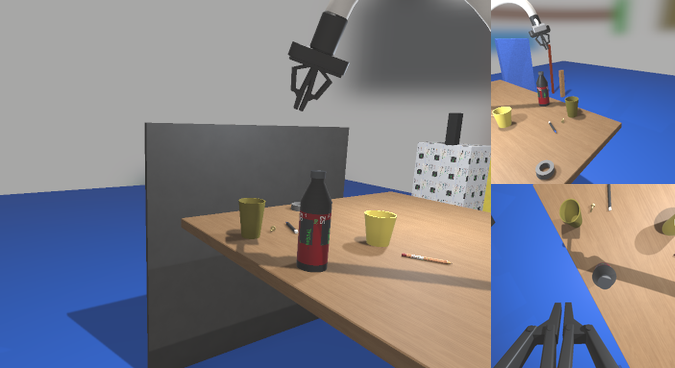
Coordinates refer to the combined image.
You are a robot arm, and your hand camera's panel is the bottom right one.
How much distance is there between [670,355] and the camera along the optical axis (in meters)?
0.429

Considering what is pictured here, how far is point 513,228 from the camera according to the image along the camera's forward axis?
47.65 inches

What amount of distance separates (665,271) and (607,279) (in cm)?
28.8

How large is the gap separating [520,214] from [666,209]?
1.475 metres

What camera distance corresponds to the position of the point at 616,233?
0.372 meters

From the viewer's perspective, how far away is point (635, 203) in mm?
346

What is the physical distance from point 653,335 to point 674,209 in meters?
0.458

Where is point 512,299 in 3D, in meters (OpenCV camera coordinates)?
(-1.161, 0.391, 1.450)

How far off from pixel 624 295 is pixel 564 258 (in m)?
0.915

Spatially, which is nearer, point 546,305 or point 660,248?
point 660,248

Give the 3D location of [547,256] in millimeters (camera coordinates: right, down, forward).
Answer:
(-467, -259, 1204)

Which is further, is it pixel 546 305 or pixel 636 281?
pixel 546 305

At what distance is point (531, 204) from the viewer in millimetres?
1112

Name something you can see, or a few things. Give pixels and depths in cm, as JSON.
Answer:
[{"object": "cup", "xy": [571, 212], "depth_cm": 35.3}, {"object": "pen", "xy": [609, 197], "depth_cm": 34.5}, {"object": "bottle", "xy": [604, 279], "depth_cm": 21.0}, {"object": "bolt", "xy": [592, 206], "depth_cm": 35.7}]

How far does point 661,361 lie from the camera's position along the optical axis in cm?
44.0

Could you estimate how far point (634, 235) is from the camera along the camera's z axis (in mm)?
365

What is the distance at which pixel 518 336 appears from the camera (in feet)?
5.207
